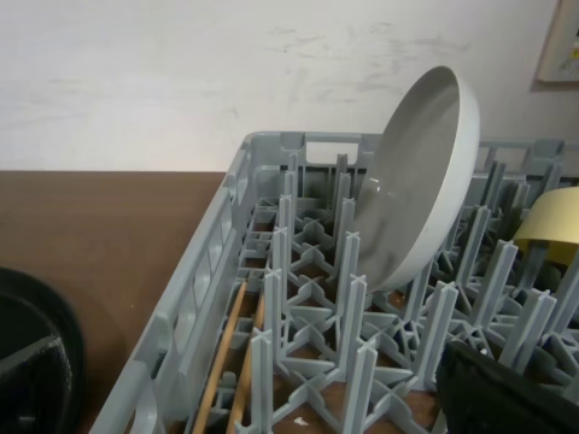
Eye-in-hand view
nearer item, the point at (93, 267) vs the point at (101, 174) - The point at (93, 267).
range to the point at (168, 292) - 8.7 inches.
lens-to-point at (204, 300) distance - 10.7 inches.
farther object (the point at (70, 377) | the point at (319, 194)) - The point at (319, 194).
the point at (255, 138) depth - 18.5 inches.
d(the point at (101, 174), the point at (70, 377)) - 16.2 inches.
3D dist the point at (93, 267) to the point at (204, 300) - 7.9 inches.
